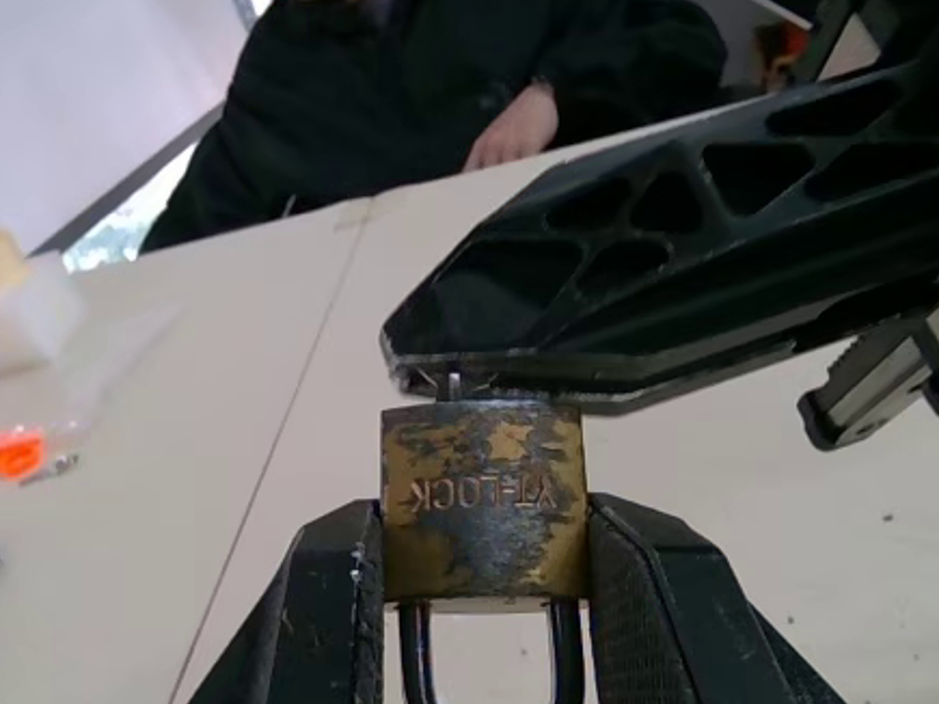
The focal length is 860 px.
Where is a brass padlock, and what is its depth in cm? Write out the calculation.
Position in the image: (484, 489)
Opposite edges: (383, 499), (586, 499)
Size in pixels = 586 - 383 = 203 px
Physical size ≈ 2.2 cm
Depth = focal length × physical size / size in pixels = 860 × 2.2 / 203 = 9.3 cm
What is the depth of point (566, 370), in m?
0.099
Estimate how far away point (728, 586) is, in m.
0.073
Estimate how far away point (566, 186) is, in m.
0.097
